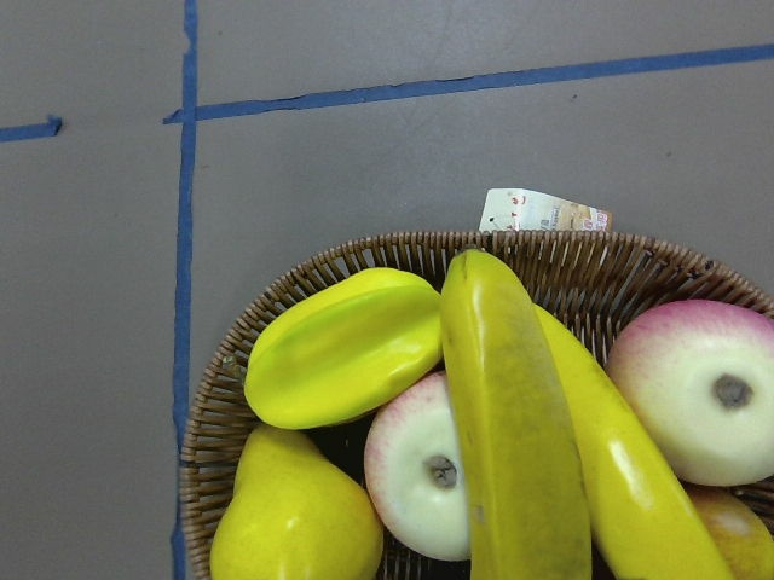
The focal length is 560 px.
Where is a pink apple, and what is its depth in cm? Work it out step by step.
Location: (415, 477)
Edges: (400, 394), (428, 555)
Span in the image = sqrt((428 - 400)^2 + (555 - 394)^2) = 163 px
True span: about 6.5 cm
Distance = focal length * true span / span in the image = 560 * 6.5 / 163 = 22.3 cm
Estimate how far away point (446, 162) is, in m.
0.336
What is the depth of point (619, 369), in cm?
24.1
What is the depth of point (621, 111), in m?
0.332
